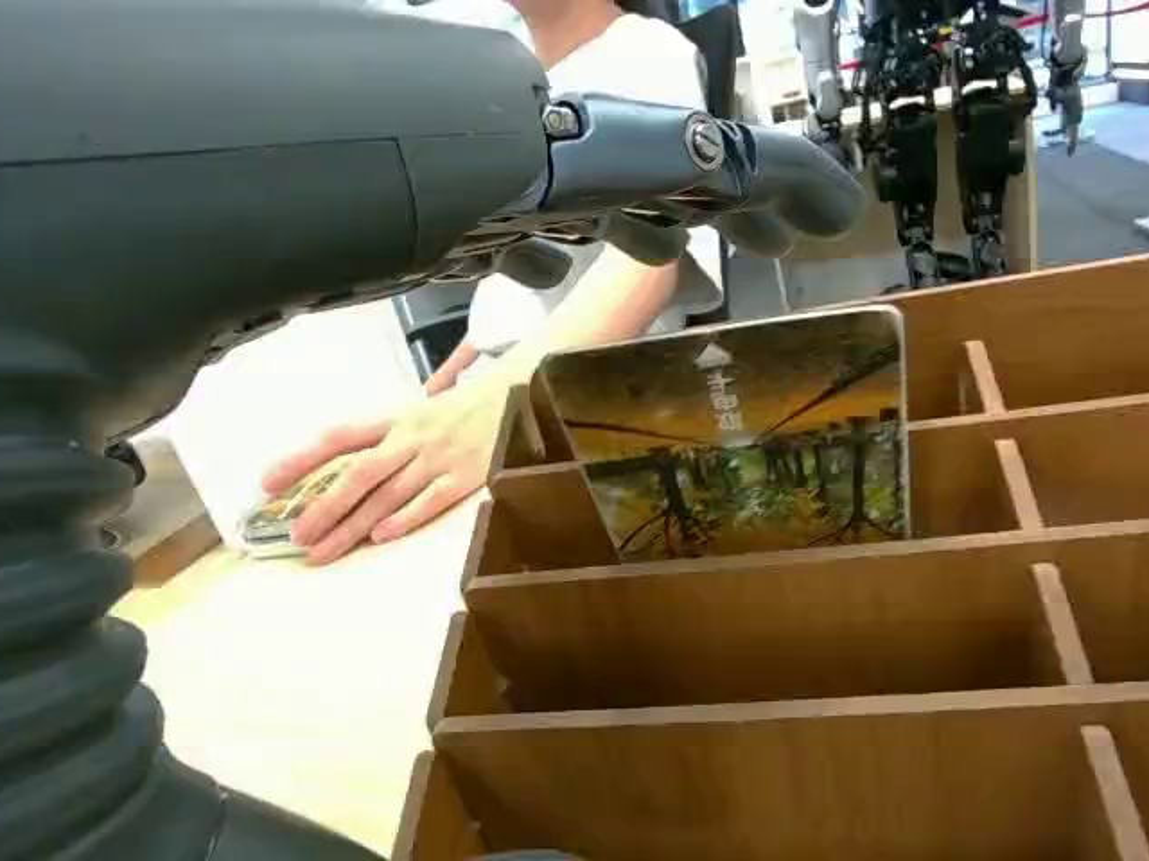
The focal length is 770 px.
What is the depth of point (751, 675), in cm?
14.1
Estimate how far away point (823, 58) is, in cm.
169.8
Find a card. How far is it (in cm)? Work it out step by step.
Position in the image: (731, 422)
Edges: (574, 448), (903, 421)
Size in the image = √((903 − 574)² + (448 − 421)²) = 330 px
Physical size ≈ 5.3 cm
Distance = focal length × physical size / size in the image = 770 × 5.3 / 330 = 12.4 cm
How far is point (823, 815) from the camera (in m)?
0.12
